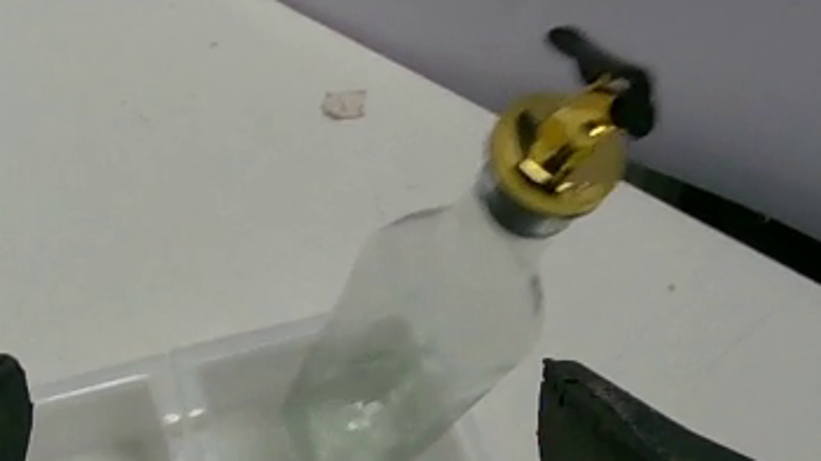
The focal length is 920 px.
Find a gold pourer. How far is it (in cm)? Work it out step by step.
Pixel: (555, 150)
Edge pixels: (507, 108), (620, 175)
Apparent size = sqrt((620 - 507)^2 + (175 - 108)^2) = 131 px
Real size: about 3.4 cm
Distance from the camera = focal length * real size / apparent size = 920 * 3.4 / 131 = 23.9 cm
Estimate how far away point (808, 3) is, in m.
0.479
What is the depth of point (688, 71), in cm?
54.5
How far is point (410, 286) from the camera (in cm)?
30.5
